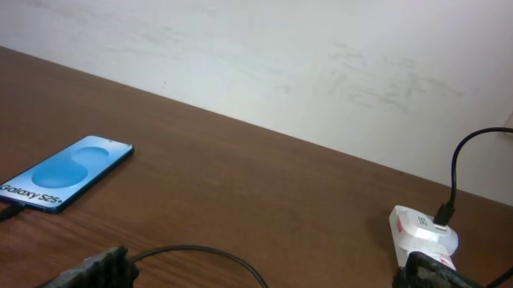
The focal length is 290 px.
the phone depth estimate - 12.9 in
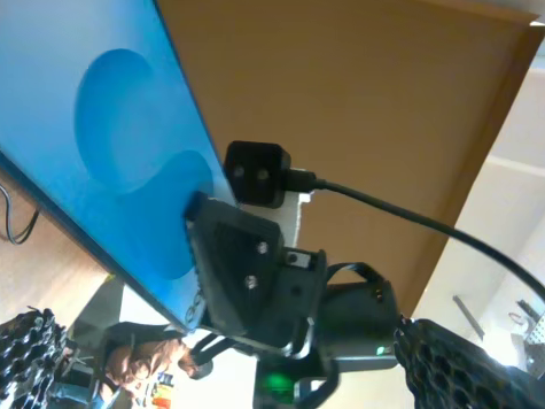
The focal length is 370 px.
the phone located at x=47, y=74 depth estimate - 3.6 in
